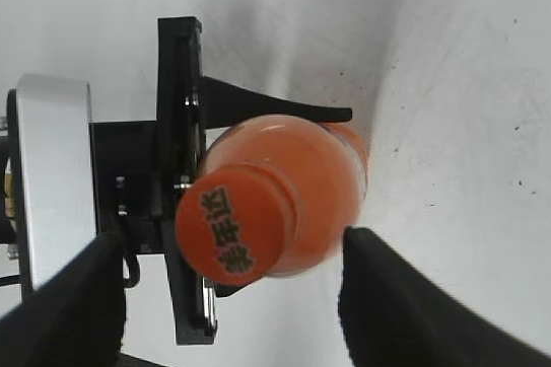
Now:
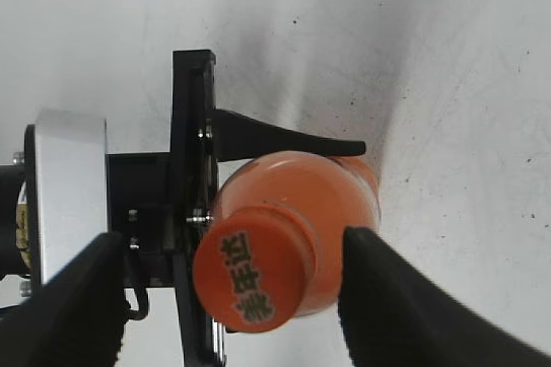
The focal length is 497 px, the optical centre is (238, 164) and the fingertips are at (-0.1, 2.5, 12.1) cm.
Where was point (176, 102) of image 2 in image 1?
[161, 71]
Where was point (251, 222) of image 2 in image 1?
[231, 178]
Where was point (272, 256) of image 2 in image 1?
[252, 210]
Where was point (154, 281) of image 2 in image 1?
[144, 247]
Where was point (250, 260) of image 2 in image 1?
[230, 213]
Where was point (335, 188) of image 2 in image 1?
[319, 150]
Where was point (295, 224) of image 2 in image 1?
[277, 181]
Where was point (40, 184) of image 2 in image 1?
[23, 148]
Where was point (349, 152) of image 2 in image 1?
[336, 118]
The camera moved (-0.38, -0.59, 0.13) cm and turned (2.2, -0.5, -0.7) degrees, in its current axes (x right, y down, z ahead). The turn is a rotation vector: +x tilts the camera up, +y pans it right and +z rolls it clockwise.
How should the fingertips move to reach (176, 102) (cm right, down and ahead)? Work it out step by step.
Match in image 1: (161, 71)
Lens distortion: small
With the camera's turn undone = (161, 71) rotated by (-2.2, 0.5, 0.7) degrees = (167, 90)
Parallax in y = 90 − 102 = -12 px
Pixels from centre = 90 − 164 = -74 px
Depth = (focal length × move down − pixels from centre × move ahead) ÷ parallax = (497 × (-0.59) − (-74) × 0.13) ÷ (-12) = (-293.23 − (-9.62)) ÷ (-12) = -283.61 ÷ (-12) = 23.6 cm
Right of the camera = (x − centre x) × depth ÷ focal length = (176 − 238) × 23.6 ÷ 497 = -2.9 cm
Down from the camera = (y − centre y) × depth ÷ focal length = (102 − 164) × 23.6 ÷ 497 = -2.9 cm
From the fingertips = (right, down, depth) − fingertips = (-2.9, -2.9, 23.6) − (-0.1, 2.5, 12.1) = (-2.8, -5.4, 11.5) cm
Between the fingers? no
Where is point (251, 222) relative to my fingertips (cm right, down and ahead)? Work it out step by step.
Match in image 1: (231, 178)
Lens distortion: small
With the camera's turn undone = (231, 178) rotated by (-2.2, 0.5, 0.7) degrees = (235, 197)
Parallax in y = 197 − 222 = -25 px
Pixels from centre = 197 − 164 = 33 px
Depth = (focal length × move down − pixels from centre × move ahead) ÷ parallax = (497 × (-0.59) − 33 × 0.13) ÷ (-25) = (-293.23 − 4.29) ÷ (-25) = -297.52 ÷ (-25) = 11.9 cm
Right of the camera = (x − centre x) × depth ÷ focal length = (251 − 238) × 11.9 ÷ 497 = 0.3 cm
Down from the camera = (y − centre y) × depth ÷ focal length = (222 − 164) × 11.9 ÷ 497 = 1.4 cm
From the fingertips = (right, down, depth) − fingertips = (0.3, 1.4, 11.9) − (-0.1, 2.5, 12.1) = (0.4, -1.1, -0.2) cm
Between the fingers? maybe
